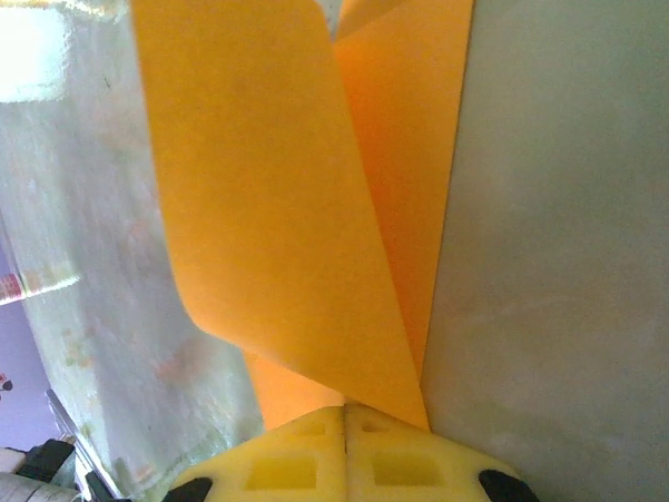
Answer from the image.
Input: Estimate the extra distance from the camera to the point at (220, 395) compared with the point at (410, 432). I need it in millimeters.
Output: 69 millimeters
Input: Estimate the extra distance from the camera to the point at (87, 308) compared with the point at (391, 419). I need it in millimeters.
Output: 181 millimeters
Input: Estimate the extra distance from the camera to the point at (147, 442) compared with the point at (470, 364). I need it in millimeters.
Output: 176 millimeters
